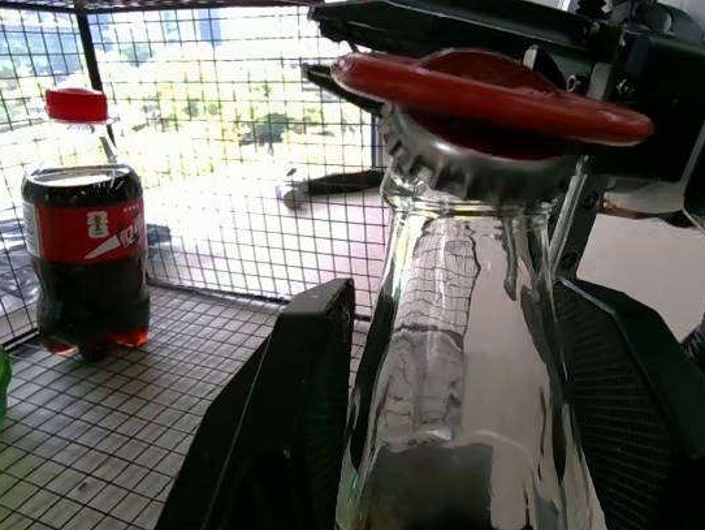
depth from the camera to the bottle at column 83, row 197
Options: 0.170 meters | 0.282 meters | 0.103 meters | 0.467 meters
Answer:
0.282 meters
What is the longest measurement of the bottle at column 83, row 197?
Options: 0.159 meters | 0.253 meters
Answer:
0.159 meters
